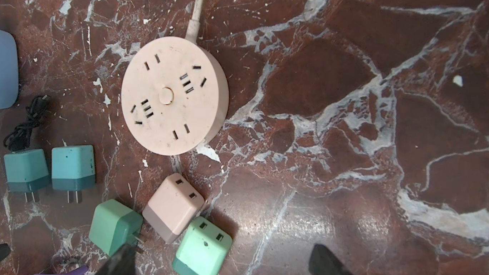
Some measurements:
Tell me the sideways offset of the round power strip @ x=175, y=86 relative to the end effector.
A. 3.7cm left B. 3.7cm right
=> A
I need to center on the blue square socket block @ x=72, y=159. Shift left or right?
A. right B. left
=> B
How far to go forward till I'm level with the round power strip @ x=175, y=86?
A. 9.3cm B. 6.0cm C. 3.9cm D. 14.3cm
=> D
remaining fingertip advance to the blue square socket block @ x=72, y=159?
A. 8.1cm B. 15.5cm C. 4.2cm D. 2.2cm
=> B
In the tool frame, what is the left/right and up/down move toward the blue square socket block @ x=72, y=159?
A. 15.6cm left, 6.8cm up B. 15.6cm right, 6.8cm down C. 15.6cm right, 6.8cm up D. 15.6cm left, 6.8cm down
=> D
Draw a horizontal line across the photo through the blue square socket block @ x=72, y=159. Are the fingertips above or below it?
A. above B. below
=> B
